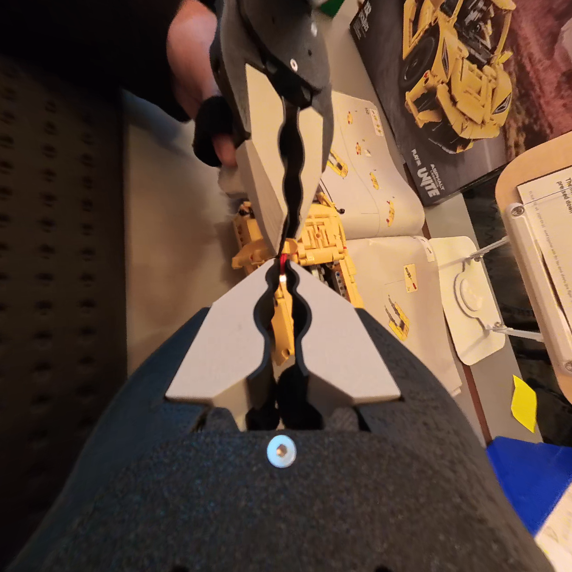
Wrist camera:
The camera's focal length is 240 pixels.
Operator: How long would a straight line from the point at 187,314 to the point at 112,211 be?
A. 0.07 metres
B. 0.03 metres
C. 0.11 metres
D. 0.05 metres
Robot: C
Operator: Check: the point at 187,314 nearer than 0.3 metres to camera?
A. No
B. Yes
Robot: B
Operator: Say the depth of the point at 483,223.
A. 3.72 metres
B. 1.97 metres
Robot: B
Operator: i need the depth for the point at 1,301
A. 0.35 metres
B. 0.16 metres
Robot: B
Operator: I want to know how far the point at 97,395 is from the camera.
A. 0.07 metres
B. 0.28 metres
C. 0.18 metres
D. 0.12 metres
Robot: C
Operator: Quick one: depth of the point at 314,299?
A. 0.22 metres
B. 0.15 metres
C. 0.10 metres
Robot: C
